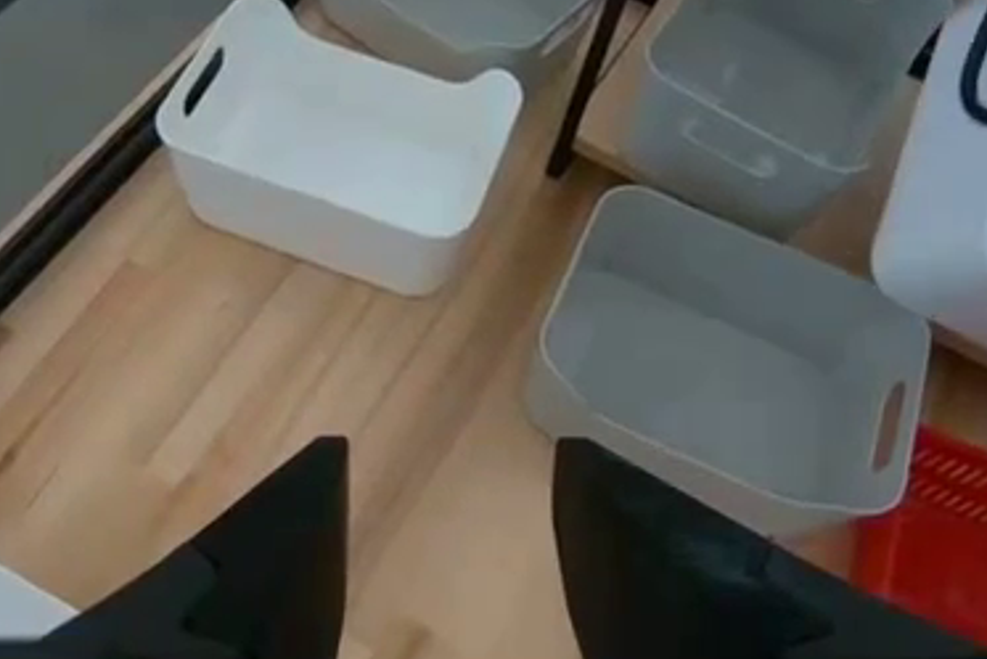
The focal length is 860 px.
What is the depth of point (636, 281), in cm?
55.6
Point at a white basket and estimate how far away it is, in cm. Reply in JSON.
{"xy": [337, 152], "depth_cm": 58.4}
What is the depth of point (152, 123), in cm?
58.0
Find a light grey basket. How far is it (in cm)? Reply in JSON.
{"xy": [731, 363], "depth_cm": 53.8}
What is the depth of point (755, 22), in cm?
61.4
